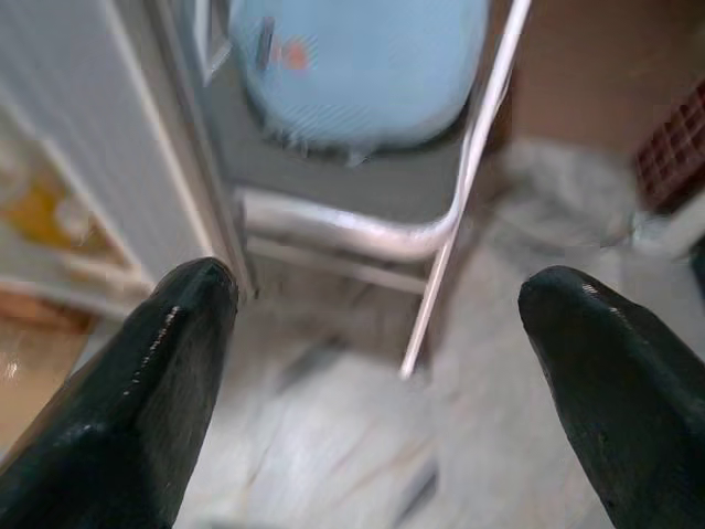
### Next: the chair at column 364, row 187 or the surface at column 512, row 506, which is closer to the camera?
The chair at column 364, row 187.

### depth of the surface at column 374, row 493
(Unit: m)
0.737 m.

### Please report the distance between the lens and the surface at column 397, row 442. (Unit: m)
0.779 m.

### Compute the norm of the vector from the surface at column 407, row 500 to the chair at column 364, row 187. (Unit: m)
0.530 m.

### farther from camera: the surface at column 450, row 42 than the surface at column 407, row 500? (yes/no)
No.

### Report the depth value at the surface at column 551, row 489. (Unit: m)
0.758 m.

